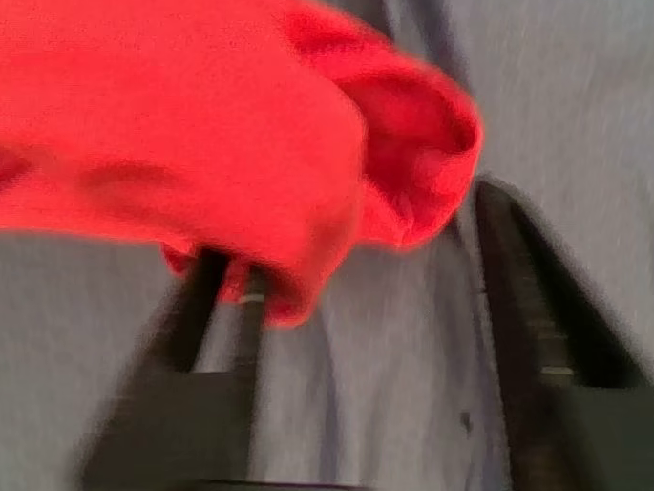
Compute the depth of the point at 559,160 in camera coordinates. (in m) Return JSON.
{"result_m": 0.243}
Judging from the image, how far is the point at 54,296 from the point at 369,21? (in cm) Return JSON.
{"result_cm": 14.5}
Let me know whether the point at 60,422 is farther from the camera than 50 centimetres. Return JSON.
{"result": false}
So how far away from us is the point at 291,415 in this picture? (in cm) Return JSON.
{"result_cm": 25.1}
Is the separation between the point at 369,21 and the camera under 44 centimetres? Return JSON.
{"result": true}
